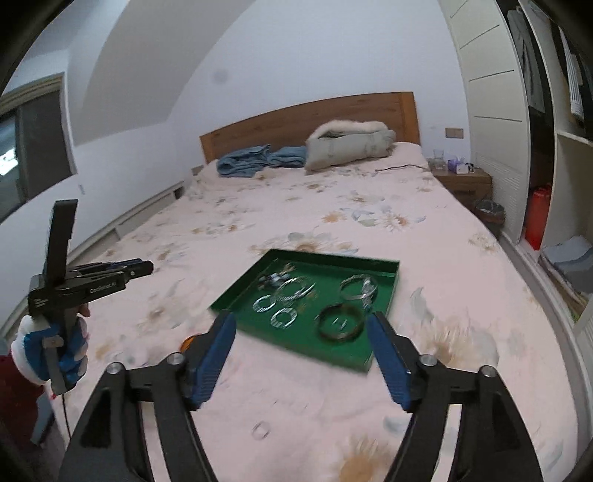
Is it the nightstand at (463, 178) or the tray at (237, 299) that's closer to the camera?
the tray
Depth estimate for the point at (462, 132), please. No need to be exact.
approx. 51 in
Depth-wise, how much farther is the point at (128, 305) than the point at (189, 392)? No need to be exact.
approx. 17 in
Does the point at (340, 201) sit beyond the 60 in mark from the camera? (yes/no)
no
